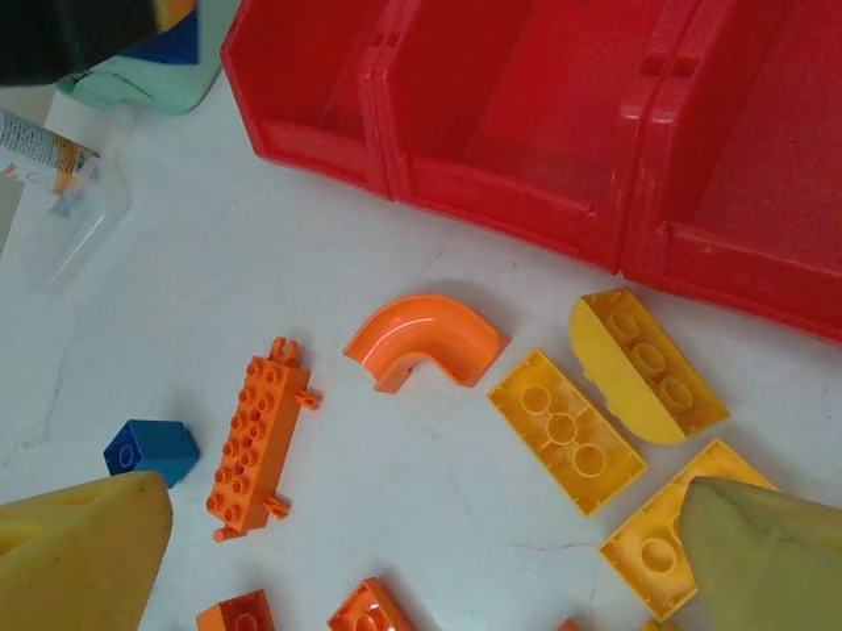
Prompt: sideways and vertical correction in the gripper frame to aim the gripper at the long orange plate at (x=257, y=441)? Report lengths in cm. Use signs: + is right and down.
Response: -9.5, 12.4

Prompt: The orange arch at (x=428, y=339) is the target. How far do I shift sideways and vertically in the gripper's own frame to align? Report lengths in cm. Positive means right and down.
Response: 0.2, 5.5

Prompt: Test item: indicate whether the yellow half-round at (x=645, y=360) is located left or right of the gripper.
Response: right

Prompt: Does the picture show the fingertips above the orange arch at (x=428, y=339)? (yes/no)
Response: No.

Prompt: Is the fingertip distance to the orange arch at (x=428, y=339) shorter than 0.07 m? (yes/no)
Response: No.

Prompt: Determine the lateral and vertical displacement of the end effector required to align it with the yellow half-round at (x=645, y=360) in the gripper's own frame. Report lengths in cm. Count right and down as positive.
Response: 8.6, 3.4

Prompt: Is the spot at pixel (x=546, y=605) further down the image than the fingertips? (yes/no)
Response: Yes.

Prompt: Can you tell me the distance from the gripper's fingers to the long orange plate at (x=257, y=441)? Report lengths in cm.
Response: 22.4

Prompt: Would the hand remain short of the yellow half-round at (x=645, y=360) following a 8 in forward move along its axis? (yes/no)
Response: No.

